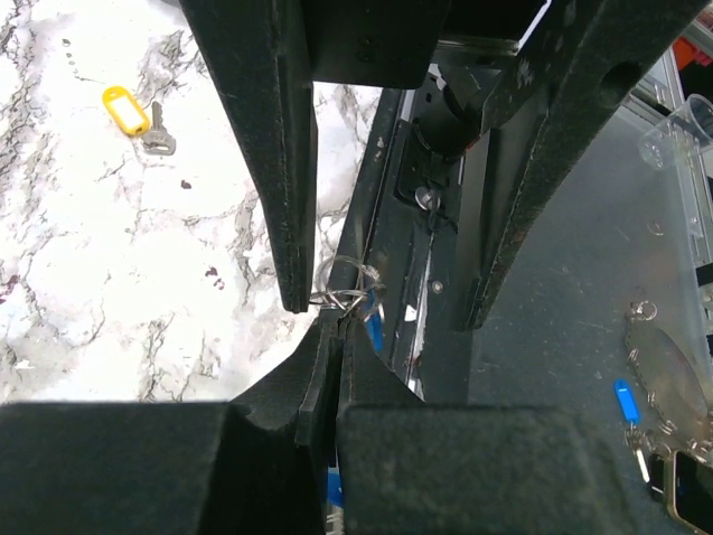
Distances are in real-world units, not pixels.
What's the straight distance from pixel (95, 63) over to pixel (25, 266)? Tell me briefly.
I'd say 18.9 centimetres.

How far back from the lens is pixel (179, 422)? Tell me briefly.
Somewhere near 3.3 centimetres.

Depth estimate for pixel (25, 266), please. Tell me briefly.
It's 29.4 centimetres away.

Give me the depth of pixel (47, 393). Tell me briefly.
It's about 27.3 centimetres away.

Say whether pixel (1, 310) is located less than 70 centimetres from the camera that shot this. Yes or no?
yes

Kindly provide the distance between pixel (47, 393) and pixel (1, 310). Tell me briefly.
They're about 6.2 centimetres apart.

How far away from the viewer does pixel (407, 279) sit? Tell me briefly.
42.3 centimetres or so.

